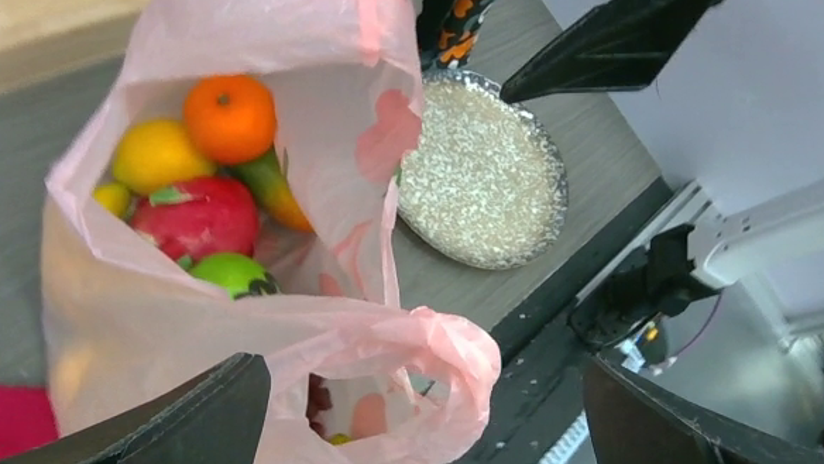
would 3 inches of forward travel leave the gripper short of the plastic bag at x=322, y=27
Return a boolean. True
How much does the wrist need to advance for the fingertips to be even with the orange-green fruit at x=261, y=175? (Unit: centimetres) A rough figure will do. 31
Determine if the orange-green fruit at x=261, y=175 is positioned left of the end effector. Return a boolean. True
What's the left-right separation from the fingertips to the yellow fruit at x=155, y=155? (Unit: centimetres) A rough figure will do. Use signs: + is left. 22
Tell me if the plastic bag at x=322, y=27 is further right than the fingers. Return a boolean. False
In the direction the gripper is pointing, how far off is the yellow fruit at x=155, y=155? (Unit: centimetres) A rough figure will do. 30
